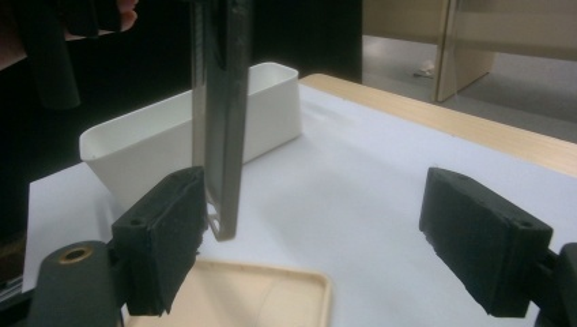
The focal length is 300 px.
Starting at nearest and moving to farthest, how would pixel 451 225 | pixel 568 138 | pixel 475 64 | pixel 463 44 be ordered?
pixel 451 225, pixel 568 138, pixel 463 44, pixel 475 64

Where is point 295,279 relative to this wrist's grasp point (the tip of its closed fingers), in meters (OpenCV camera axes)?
(-0.001, 0.092, 0.145)

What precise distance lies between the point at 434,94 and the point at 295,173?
66.87 inches

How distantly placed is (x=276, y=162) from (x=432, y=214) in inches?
12.43

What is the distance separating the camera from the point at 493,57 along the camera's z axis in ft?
6.297

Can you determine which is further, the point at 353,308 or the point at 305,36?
the point at 305,36

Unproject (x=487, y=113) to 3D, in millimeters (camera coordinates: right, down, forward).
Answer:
(1090, -276, 1592)

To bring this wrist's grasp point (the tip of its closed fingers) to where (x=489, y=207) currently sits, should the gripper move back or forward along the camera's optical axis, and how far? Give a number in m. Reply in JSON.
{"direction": "back", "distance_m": 0.042}

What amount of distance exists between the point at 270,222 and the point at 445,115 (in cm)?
33.6

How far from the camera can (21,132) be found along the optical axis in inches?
30.52

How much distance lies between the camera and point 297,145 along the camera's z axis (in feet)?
1.406

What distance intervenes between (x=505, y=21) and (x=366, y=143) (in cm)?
142.7

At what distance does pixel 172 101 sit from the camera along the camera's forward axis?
1.317ft

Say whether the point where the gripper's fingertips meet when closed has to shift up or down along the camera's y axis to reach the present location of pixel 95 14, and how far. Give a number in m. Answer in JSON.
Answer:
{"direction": "up", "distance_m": 0.111}

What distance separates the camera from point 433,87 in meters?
1.754

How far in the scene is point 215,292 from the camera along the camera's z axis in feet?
0.861

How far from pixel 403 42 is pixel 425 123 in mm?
2620

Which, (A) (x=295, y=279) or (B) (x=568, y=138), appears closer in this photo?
(A) (x=295, y=279)

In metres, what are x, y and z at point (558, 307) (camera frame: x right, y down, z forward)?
(0.053, 0.028, 0.058)

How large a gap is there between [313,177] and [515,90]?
1.944 m

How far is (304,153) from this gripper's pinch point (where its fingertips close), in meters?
0.298

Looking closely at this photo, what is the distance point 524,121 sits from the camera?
1477 millimetres

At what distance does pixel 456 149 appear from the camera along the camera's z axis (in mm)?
362

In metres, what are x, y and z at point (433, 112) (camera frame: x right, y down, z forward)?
(0.237, -0.085, 0.477)

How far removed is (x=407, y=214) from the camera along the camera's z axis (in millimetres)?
295

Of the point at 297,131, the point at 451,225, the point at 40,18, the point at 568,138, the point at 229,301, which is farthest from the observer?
the point at 568,138

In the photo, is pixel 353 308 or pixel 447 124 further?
pixel 447 124
